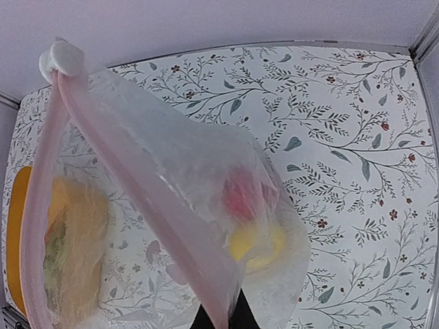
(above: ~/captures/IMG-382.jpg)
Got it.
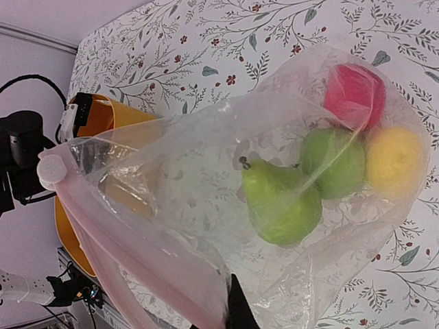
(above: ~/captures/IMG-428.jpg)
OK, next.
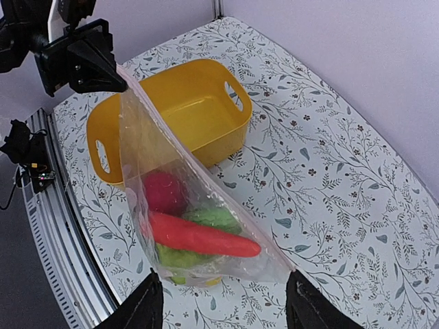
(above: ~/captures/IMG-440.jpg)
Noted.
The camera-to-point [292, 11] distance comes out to 20.7 in.
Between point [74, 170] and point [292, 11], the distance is 27.8 in.
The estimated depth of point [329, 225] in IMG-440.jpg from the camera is 16.5 in.
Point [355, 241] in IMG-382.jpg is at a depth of 12.2 in.
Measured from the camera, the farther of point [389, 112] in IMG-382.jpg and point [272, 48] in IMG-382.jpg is point [272, 48] in IMG-382.jpg.
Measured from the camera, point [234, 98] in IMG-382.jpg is 15.7 in away.
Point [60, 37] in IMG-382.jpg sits 14.5 in from the camera.
